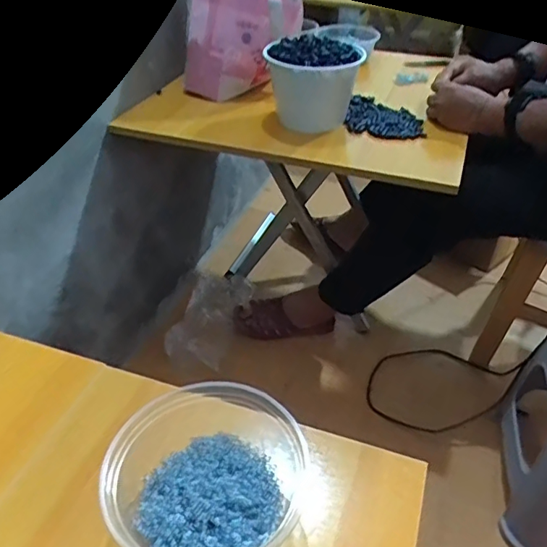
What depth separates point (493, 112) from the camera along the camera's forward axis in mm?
826

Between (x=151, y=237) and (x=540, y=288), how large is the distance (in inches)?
38.07

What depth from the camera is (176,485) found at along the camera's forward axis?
368 mm

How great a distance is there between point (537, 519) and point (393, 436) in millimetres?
274

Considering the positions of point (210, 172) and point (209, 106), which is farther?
point (210, 172)

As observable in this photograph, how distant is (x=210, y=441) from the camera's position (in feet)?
1.32

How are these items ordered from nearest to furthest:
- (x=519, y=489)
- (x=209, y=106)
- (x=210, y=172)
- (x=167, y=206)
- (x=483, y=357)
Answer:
1. (x=519, y=489)
2. (x=209, y=106)
3. (x=167, y=206)
4. (x=483, y=357)
5. (x=210, y=172)

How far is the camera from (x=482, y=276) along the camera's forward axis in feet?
4.50

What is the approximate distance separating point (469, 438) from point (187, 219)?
0.77 m

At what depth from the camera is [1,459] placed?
41.5 centimetres

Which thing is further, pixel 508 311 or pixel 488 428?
pixel 508 311

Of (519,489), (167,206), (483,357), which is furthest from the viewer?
(483,357)

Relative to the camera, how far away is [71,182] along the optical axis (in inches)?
34.69

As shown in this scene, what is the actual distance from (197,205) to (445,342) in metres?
0.69

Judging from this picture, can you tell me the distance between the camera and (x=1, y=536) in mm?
365

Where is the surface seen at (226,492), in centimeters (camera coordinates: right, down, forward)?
(-3.3, 15.2, 36.4)

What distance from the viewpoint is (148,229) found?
1.10 meters

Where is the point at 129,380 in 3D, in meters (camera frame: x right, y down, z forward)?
(-0.130, 0.098, 0.475)

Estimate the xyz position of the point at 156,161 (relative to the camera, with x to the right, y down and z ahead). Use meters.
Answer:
(-0.230, -0.220, 1.031)

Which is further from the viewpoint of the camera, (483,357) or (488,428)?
(483,357)

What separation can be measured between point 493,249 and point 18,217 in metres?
1.03

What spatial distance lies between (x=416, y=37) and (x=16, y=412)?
203.9 cm

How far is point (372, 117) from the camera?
93.6cm
